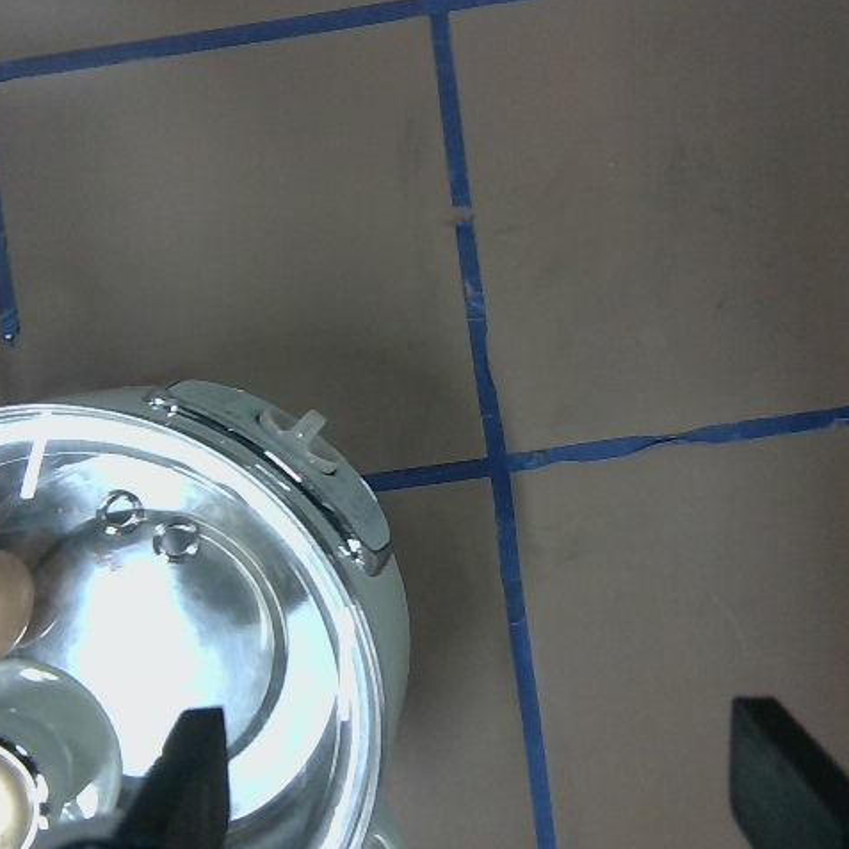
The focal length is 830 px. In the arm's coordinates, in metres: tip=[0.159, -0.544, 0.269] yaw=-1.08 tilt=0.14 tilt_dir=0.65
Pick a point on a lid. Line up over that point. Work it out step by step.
Lid: pixel (113, 550)
Where the gripper would land: (448, 545)
Offset right in the image ≈ -0.160 m
Offset up in the image ≈ 0.004 m
Image right, in the arm's axes = (cos(yaw), sin(yaw)) = (cos(-1.08), sin(-1.08)) = (0.471, -0.882)
Image up, in the arm's axes = (-sin(yaw), cos(yaw)) = (0.882, 0.471)
Move = offset right * image right + offset up * image up = -0.160 * (0.471, -0.882) + 0.004 * (0.882, 0.471) = (-0.072, 0.143) m
Goal = tip + move = (0.159, -0.544) + (-0.072, 0.143) = (0.087, -0.401) m
Distance to move = sqrt((-0.072)^2 + 0.143^2) = 0.160 m
Already lined up (within 0.02 m)? 0.160 >= 0.02, so no
